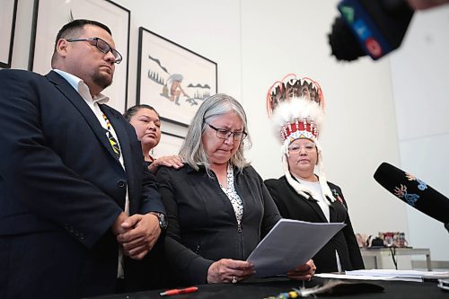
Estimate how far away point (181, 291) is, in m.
0.879
